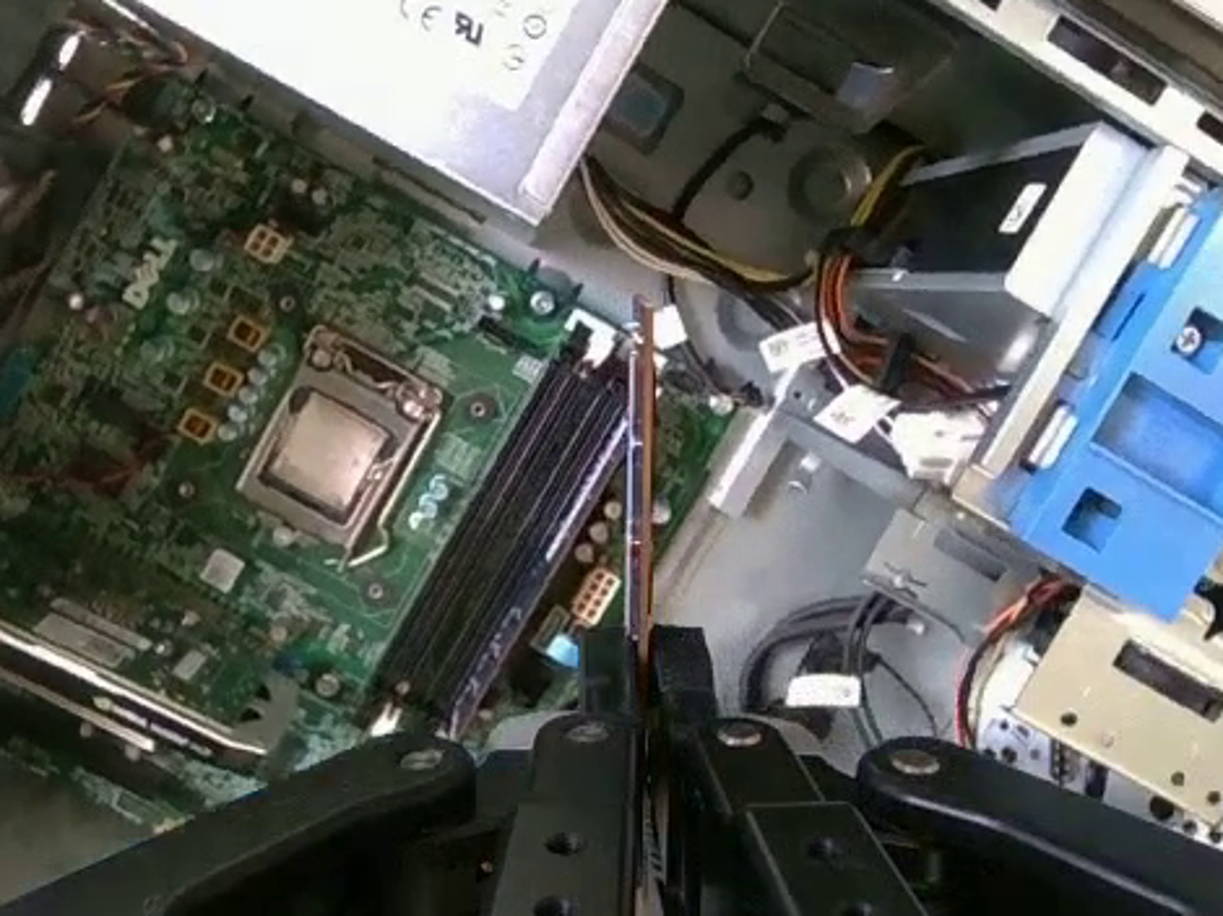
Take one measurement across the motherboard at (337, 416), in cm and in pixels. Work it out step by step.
Actual size ≈ 22.1 cm
Edge pixels: (64, 720), (485, 252)
Size in pixels = √((485 - 64)² + (720 - 252)²) = 629 px
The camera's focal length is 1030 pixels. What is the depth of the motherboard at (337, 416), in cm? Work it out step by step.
Depth = focal length × actual size / size in pixels = 1030 × 22.1 / 629 = 36.2 cm
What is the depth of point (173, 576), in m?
0.36
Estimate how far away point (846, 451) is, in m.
0.29
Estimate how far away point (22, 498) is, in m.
0.36
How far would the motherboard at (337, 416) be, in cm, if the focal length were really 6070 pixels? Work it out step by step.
Depth = focal length × actual size / size in pixels = 6070 × 22.1 / 629 = 213.3 cm
